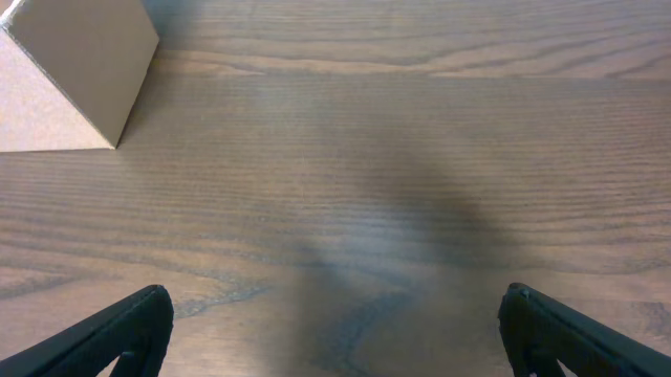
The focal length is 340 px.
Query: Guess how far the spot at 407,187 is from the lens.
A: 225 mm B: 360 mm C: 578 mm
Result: A
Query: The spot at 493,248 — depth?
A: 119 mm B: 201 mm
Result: B
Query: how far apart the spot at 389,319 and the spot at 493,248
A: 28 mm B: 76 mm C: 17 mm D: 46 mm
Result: B
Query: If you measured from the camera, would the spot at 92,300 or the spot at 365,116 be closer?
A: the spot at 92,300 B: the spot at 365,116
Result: A
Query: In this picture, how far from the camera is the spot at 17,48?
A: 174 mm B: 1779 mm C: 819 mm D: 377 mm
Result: A
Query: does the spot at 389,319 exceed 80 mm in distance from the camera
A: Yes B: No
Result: A
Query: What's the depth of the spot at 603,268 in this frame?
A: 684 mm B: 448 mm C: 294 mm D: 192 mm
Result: D
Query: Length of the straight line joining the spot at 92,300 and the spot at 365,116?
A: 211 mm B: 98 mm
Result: A
